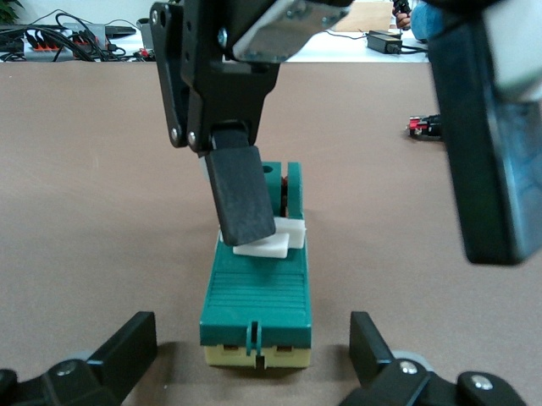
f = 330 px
Along the viewing direction, how far away is pixel column 59, row 315 in meters? Tell me briefly.
0.159 meters from the camera.
Estimate the camera's range to pixel column 212, row 134. Report lengths in meters. Tell me briefly.
The camera is 0.134 meters from pixel column 212, row 134.
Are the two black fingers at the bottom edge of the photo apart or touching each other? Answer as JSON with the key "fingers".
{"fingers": "apart"}
So how far away from us is the white toggle at column 269, row 245 in this picture in meters? Tell me briefly.
Roughly 0.142 meters from the viewpoint.
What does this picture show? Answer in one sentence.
A black robot finger reaches down to the white part of a teal and cream plastic device on a brown surface, with more black robot parts around it and cables in the background.
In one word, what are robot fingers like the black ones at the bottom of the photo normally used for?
Gripping
